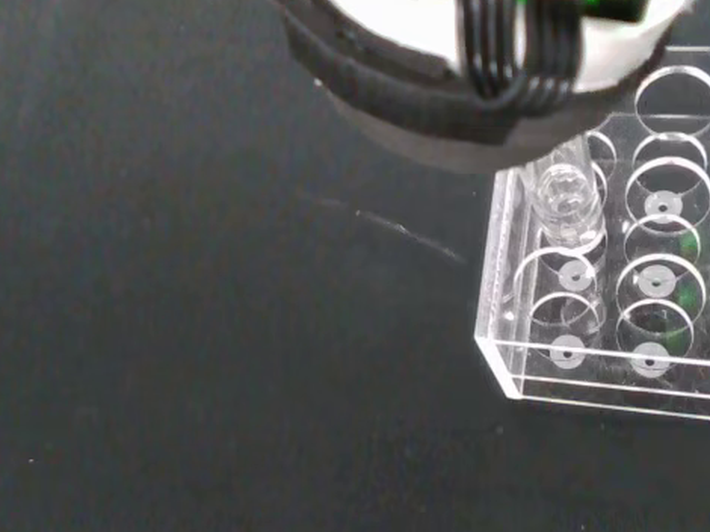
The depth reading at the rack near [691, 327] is 27.5 cm.
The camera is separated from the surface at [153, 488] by 30.8 cm.
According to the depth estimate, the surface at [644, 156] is 29.5 cm from the camera.
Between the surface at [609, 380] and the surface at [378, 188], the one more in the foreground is the surface at [609, 380].
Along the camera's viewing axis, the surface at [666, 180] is 29.1 cm out.
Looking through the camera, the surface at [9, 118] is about 37.4 cm away.
